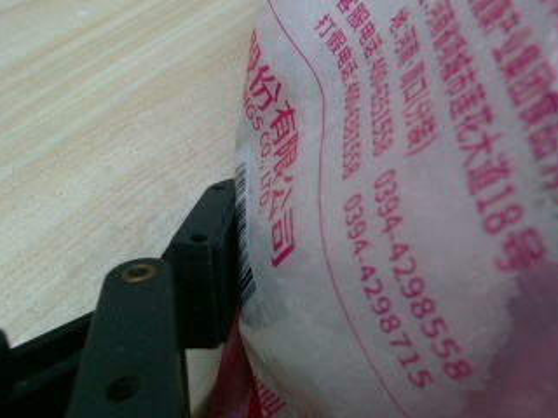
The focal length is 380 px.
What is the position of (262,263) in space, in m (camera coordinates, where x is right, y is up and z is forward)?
(-0.003, -0.011, 0.074)

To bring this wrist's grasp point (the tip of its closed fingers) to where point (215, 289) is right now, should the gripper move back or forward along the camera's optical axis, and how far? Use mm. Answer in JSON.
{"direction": "back", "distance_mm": 32}

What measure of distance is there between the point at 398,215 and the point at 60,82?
0.430ft

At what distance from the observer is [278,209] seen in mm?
72

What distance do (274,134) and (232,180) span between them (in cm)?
2.6

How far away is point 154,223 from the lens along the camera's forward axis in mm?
113

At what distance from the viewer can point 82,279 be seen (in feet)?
0.34

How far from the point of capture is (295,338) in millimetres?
66

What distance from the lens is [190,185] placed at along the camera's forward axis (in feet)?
0.39

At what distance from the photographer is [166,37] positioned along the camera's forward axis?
15.2 centimetres

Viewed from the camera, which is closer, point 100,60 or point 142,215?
point 142,215

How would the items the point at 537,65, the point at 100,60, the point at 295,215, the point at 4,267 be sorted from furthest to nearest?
the point at 100,60 → the point at 4,267 → the point at 295,215 → the point at 537,65

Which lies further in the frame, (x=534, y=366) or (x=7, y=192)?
(x=7, y=192)

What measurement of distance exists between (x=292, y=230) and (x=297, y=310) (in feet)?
0.04

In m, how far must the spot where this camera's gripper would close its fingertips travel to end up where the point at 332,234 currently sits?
0.05

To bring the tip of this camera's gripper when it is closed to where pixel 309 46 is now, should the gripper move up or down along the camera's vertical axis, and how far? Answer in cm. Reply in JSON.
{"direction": "up", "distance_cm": 3.3}

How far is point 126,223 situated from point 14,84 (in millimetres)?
66

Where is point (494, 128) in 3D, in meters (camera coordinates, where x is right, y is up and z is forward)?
(0.025, 0.009, 0.042)

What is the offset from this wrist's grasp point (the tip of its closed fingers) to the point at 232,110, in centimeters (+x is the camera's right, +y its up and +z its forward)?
(-3.6, 3.7, 2.6)

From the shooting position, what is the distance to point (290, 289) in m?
0.07

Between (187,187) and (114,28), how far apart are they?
7.8 cm

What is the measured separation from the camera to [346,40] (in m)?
0.07

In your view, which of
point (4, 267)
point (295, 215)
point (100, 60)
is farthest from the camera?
point (100, 60)

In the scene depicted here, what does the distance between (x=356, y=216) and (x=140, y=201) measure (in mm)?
80

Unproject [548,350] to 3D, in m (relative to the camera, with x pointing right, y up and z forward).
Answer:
(0.029, -0.015, 0.038)

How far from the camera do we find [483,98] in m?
0.04

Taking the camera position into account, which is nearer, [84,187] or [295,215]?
[295,215]
